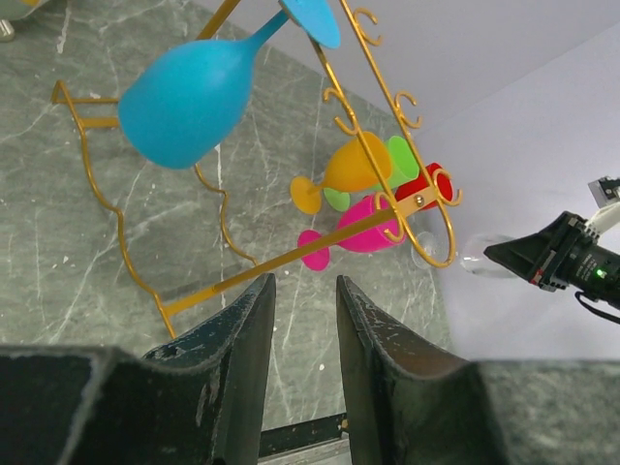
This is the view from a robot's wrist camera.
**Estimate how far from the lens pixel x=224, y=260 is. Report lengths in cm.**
Close to 54 cm.

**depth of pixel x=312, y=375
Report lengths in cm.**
Looks like 58 cm.

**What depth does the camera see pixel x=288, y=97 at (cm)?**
It's about 76 cm away.

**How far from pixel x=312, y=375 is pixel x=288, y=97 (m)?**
0.53 m or so.

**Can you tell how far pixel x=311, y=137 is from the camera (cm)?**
I'd estimate 77 cm.

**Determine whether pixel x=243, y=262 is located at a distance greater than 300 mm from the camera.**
Yes

